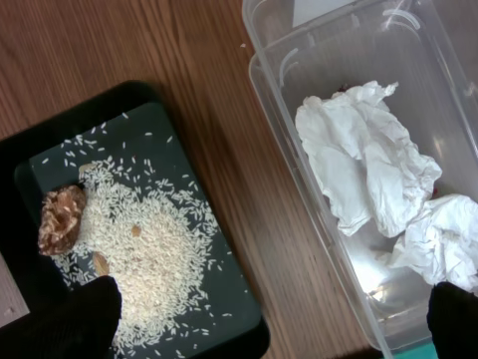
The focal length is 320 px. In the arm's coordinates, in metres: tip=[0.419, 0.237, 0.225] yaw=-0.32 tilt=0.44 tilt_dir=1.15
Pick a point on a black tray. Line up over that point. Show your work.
Black tray: pixel (10, 179)
Going straight down, the gripper lands at: (264, 209)
Error right in the picture ~ -0.249 m
Error up in the picture ~ 0.028 m
Picture right, in the arm's axes = (cos(yaw), sin(yaw)) = (cos(-0.32), sin(-0.32)) = (0.949, -0.315)
Picture up, in the arm's axes = (-sin(yaw), cos(yaw)) = (0.315, 0.949)
Move = error right * picture right + error up * picture up = -0.249 * (0.949, -0.315) + 0.028 * (0.315, 0.949) = (-0.227, 0.105) m
New position = tip + move = (0.419, 0.237) + (-0.227, 0.105) = (0.192, 0.342) m
Distance to move = sqrt((-0.227)**2 + 0.105**2) = 0.250 m
Lined up already (within 0.02 m)? 0.250 >= 0.02, so no
